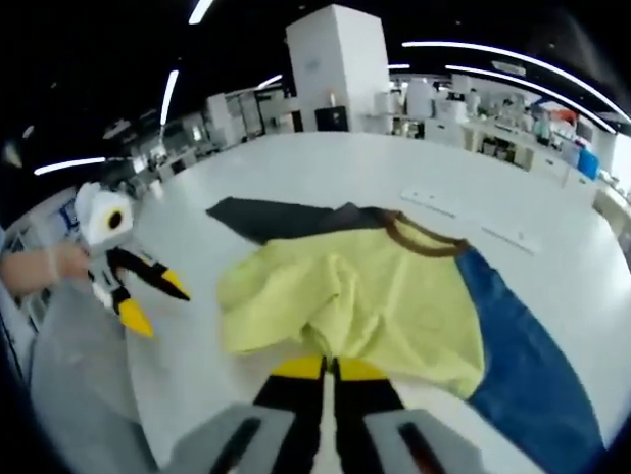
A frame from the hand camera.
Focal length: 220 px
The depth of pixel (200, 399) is 15 centimeters.
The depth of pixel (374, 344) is 18 centimeters.
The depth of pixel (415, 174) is 51 centimeters.
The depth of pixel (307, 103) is 278 centimeters.
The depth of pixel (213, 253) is 36 centimeters.
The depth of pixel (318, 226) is 37 centimeters.
